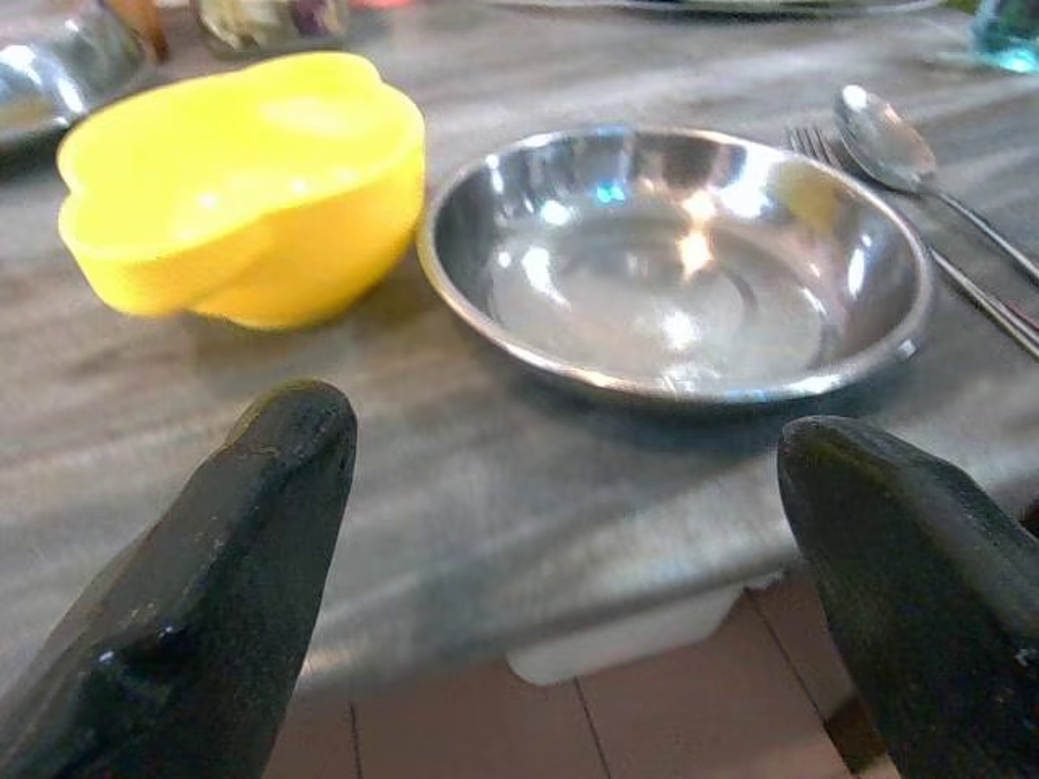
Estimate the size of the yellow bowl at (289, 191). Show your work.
True size ~ 10.0 cm
Endpoints: (66, 246), (424, 159)
Apparent size = sqrt((424 - 66)**2 + (246 - 159)**2) = 368 px
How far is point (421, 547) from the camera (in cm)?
16.4
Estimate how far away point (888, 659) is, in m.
0.074
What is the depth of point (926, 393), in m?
0.203
